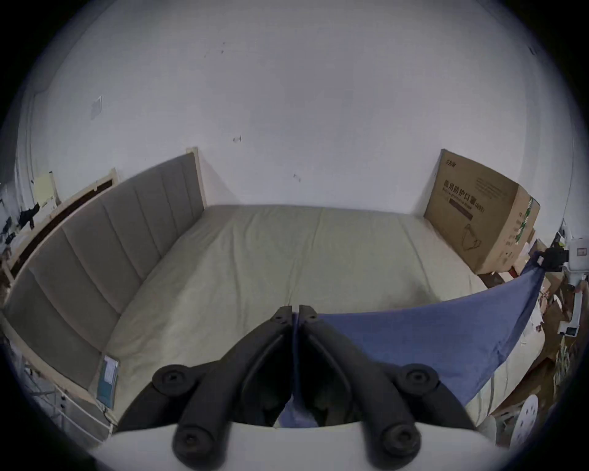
the spot at pixel (171, 230) z distance from camera (centimeters) = 68
distance the spot at pixel (374, 141) to the spot at pixel (255, 101) (centimeters) = 67
deeper object, the spot at pixel (374, 141) vs the spot at pixel (170, 302) = spot at pixel (374, 141)
the spot at pixel (221, 315) distance from lens (centimeters) = 43
lens-to-spot at pixel (168, 139) distance (centimeters) = 78
the spot at pixel (221, 315) / the spot at pixel (171, 230) distance (centimeters) = 51
depth at the spot at pixel (255, 101) (centimeters) = 71
